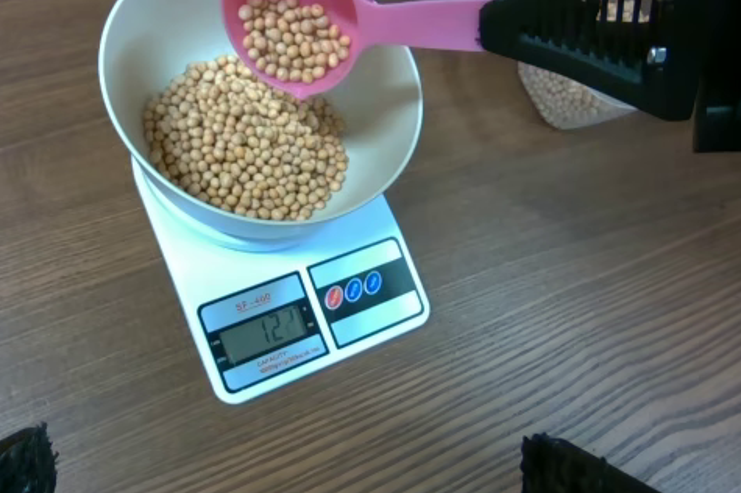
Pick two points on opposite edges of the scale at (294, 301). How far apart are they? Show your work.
Actual size ≈ 15.1 cm
Edges: (175, 286), (386, 201)
Apparent size = √((386 - 175)² + (286 - 201)²) = 227 px
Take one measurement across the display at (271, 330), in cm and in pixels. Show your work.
Actual size ≈ 5.1 cm
Edges: (224, 349), (301, 319)
Apparent size = √((301 - 224)² + (349 - 319)²) = 83 px
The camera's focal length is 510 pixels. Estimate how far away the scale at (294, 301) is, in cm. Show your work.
Depth = focal length × actual size / apparent size = 510 × 15.1 / 227 = 33.9 cm
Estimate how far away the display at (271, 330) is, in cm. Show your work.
Depth = focal length × actual size / apparent size = 510 × 5.1 / 83 = 31.3 cm
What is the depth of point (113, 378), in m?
0.299
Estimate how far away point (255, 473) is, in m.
0.302
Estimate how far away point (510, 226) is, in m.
0.391
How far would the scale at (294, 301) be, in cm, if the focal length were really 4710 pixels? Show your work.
Depth = focal length × actual size / apparent size = 4710 × 15.1 / 227 = 313.3 cm
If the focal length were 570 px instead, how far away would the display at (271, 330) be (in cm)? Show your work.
Depth = focal length × actual size / apparent size = 570 × 5.1 / 83 = 35.0 cm
